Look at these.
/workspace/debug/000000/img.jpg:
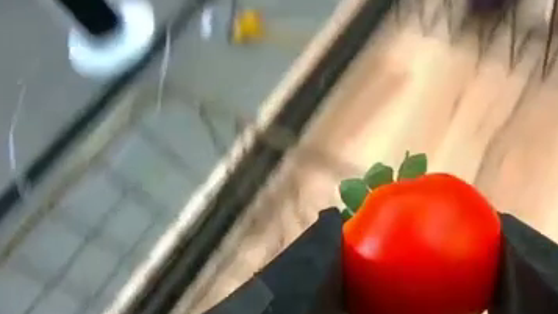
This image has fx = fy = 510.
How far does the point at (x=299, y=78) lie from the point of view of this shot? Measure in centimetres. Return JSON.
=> {"value_cm": 38.7}
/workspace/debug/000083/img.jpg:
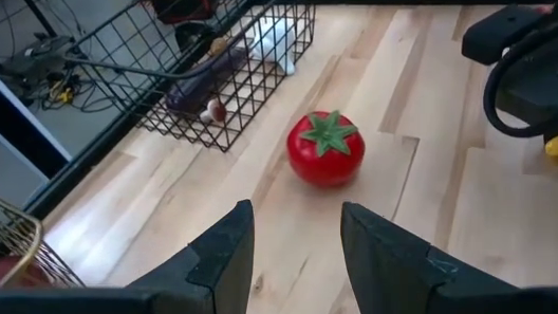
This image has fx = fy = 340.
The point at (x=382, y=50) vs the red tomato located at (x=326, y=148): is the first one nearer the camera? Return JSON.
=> {"value": false}
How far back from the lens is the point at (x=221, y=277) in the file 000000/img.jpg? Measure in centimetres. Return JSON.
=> {"value_cm": 35.1}
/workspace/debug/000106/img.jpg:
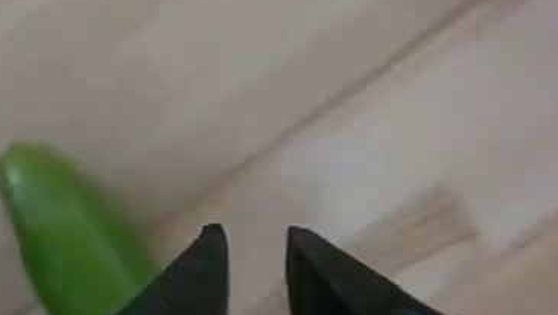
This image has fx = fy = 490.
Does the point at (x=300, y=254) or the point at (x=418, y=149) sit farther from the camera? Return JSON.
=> {"value": "point at (x=418, y=149)"}
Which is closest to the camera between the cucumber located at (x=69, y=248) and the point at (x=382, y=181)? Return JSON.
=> {"value": "cucumber located at (x=69, y=248)"}
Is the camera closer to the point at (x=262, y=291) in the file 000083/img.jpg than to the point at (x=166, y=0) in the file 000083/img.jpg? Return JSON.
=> {"value": true}
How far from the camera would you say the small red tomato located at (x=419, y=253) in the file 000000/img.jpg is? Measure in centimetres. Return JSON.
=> {"value_cm": 8.2}
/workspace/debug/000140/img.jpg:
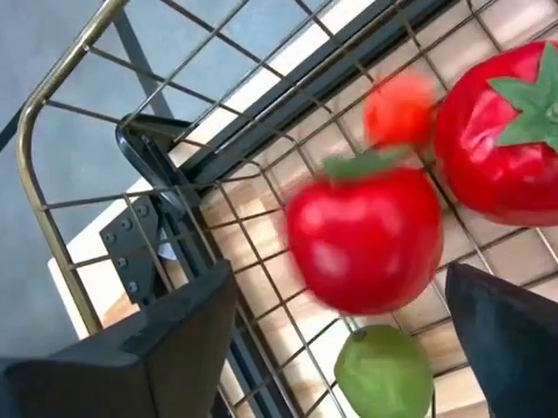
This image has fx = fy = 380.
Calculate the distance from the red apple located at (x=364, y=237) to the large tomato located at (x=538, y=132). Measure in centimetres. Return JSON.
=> {"value_cm": 6.9}
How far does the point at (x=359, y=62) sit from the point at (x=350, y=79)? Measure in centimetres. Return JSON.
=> {"value_cm": 1.7}
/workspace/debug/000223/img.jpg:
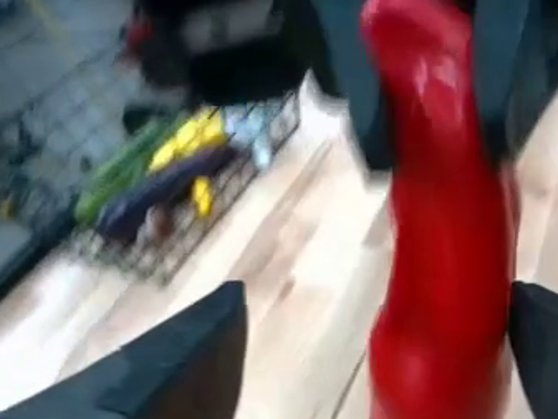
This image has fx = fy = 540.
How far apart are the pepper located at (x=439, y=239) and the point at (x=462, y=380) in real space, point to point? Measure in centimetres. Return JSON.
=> {"value_cm": 3.1}
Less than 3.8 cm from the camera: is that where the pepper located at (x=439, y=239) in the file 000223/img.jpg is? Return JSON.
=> {"value": false}
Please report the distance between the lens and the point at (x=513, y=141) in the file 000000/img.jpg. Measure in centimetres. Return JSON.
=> {"value_cm": 33.2}
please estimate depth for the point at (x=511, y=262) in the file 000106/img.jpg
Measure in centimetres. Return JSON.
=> {"value_cm": 24.3}
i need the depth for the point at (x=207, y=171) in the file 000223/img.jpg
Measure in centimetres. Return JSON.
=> {"value_cm": 54.6}
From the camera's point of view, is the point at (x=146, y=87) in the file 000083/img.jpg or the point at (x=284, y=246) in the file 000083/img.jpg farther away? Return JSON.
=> {"value": "point at (x=146, y=87) in the file 000083/img.jpg"}
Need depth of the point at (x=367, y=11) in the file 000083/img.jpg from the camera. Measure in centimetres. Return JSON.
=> {"value_cm": 54.4}
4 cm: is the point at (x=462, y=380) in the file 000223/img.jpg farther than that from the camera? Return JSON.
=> {"value": true}
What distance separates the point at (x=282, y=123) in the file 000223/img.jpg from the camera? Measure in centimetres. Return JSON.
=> {"value_cm": 59.2}
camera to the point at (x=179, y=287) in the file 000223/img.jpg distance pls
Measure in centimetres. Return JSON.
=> {"value_cm": 45.3}
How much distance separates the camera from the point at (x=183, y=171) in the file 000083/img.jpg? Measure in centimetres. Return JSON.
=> {"value_cm": 38.9}
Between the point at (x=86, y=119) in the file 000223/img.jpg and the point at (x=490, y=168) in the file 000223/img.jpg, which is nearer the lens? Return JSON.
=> {"value": "point at (x=490, y=168) in the file 000223/img.jpg"}
